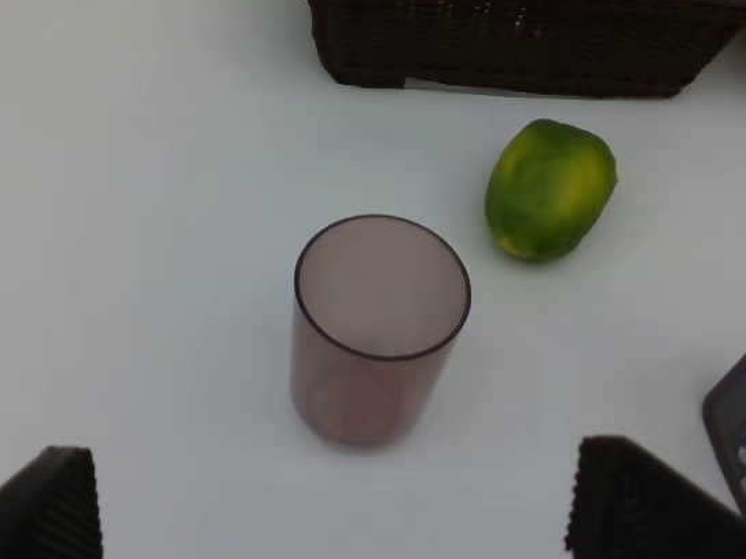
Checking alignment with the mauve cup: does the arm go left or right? Right.
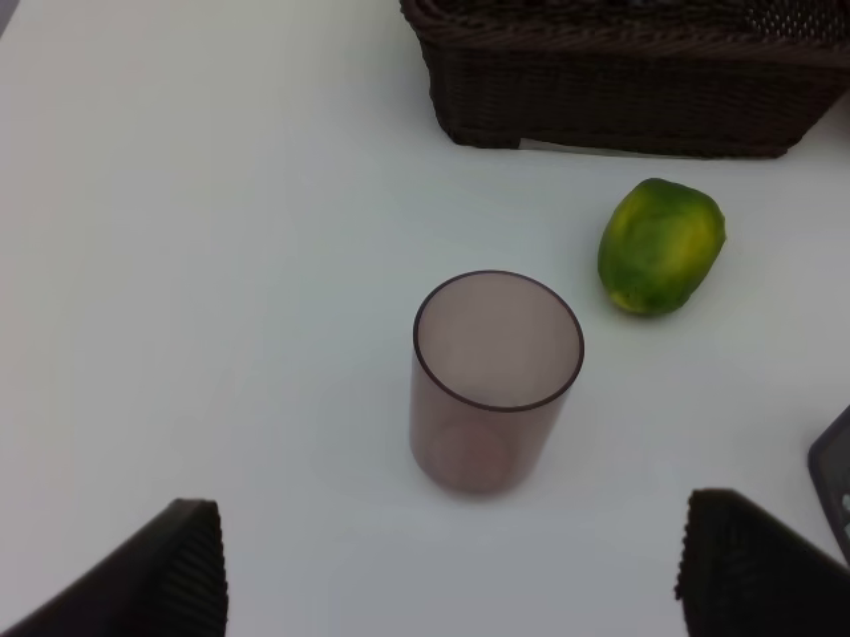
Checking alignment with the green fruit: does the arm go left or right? Right.
